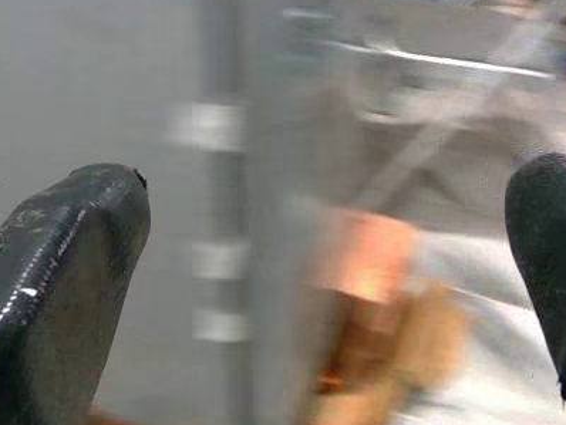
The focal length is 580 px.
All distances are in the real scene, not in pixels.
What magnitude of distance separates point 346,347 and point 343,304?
3.85 inches

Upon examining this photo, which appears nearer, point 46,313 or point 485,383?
point 46,313

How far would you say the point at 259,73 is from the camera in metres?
0.360

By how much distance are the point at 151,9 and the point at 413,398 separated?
821mm

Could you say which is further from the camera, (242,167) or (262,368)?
(262,368)

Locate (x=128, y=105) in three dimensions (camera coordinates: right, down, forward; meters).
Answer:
(-0.107, -0.074, 0.396)

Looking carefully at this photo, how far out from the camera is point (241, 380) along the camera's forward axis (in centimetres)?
55.9

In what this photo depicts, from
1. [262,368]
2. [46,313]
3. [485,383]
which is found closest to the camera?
[46,313]

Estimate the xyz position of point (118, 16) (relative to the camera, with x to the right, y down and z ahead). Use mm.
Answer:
(-104, -124, 357)

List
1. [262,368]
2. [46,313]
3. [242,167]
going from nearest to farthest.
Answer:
1. [46,313]
2. [242,167]
3. [262,368]

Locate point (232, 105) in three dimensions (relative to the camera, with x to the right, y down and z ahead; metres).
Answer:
(-0.033, -0.069, 0.372)

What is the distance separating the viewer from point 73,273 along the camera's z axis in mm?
70

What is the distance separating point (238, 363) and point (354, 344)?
1.462ft

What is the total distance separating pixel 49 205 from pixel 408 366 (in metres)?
0.915

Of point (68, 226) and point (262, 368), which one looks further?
point (262, 368)

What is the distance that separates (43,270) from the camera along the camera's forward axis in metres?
0.066

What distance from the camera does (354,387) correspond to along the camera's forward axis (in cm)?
97.9

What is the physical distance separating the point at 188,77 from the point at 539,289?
307 mm

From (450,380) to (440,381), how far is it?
38mm

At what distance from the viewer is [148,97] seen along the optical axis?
0.386 m

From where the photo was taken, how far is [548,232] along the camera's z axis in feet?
0.283

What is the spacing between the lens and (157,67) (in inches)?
14.53

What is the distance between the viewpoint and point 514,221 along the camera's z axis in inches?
4.03
